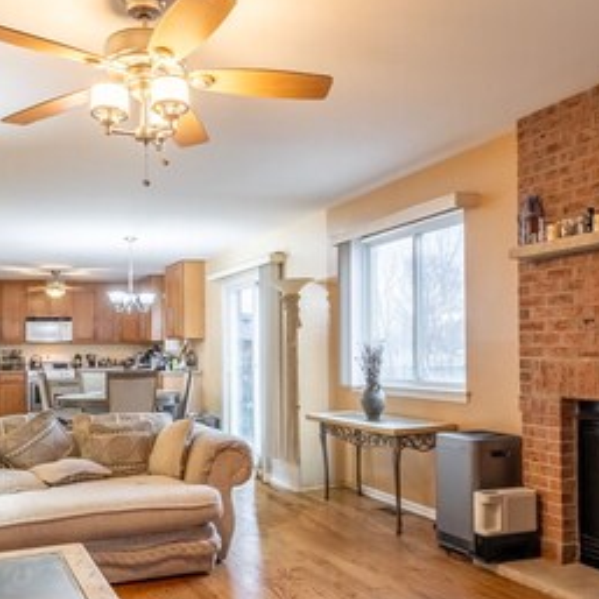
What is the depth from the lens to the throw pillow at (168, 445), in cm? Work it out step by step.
Edge pixels: (183, 419), (168, 477)
Actual span across the line of sight ≈ 35.9 cm
Span in the image = √((183 − 168)² + (477 − 419)²) = 60 px
Focal length ≈ 770 px
Distance from the camera = focal length × actual span ÷ span in the image = 770 × 35.9 ÷ 60 = 460.7 cm
